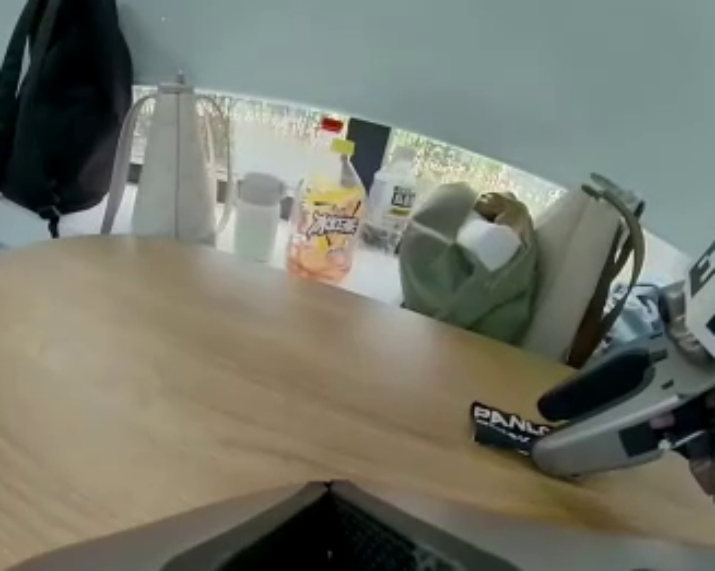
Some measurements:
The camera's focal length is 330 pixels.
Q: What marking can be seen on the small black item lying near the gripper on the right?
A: It has white capital lettering that begins with "PAN".
Q: The point seen at x=508, y=425 or the point at x=99, y=77: which one is farther away from the camera?
A: point at x=99, y=77
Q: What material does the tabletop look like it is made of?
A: Wood
Q: depth from camera for the point at x=506, y=217
[millimetres]
A: 471
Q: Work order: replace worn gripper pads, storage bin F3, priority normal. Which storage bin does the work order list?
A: Bin F3
Q: How much distance separates the camera from the point at x=134, y=493? [millimetres]
A: 115
Q: Along the viewing direction, how far away is the point at x=346, y=75? [millimetres]
A: 510
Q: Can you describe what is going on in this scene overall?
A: A robotic gripper on the right is at a small black item with white lettering on a light brown table. Behind the table are several bags, a couple of bottles and a pale cup-like container. A dark part of some equipment shows at the bottom edge of the view.
